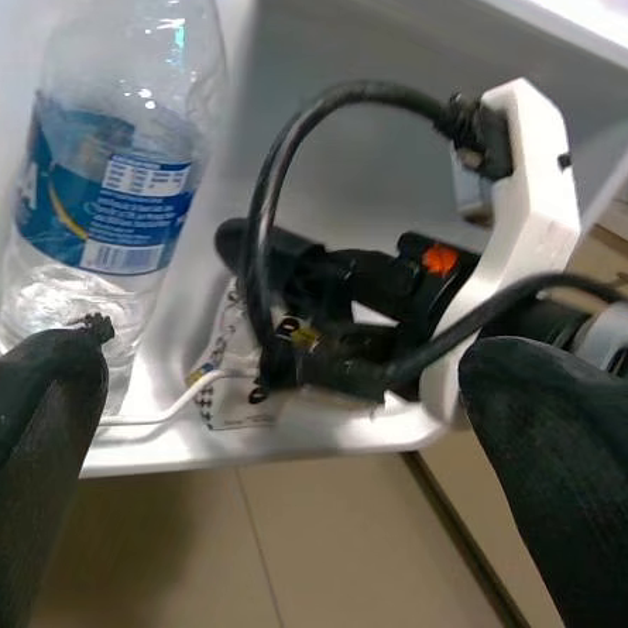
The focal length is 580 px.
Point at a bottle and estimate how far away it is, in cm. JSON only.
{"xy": [131, 88], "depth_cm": 17.9}
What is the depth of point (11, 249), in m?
0.22
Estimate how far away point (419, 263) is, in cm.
21.1
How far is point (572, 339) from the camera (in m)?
0.17
